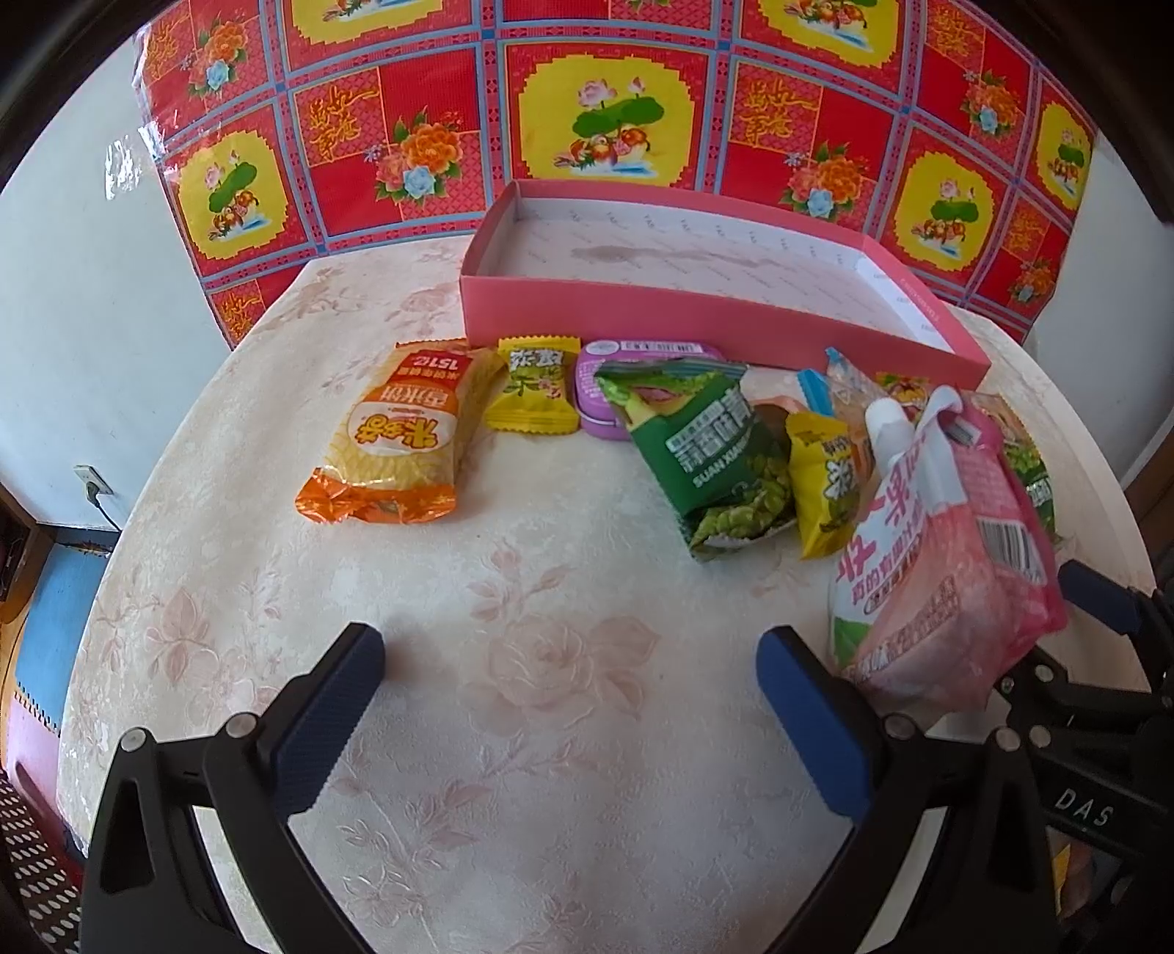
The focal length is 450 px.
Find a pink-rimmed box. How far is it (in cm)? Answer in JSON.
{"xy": [588, 260], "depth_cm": 24.8}
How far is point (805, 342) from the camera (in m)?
0.18
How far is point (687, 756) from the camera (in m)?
0.10
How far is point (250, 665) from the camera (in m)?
0.11
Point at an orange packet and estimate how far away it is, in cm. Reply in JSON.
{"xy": [393, 455], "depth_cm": 13.0}
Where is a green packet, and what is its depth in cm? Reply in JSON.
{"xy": [719, 465], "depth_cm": 11.5}
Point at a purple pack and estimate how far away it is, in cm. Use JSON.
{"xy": [596, 415], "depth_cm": 15.8}
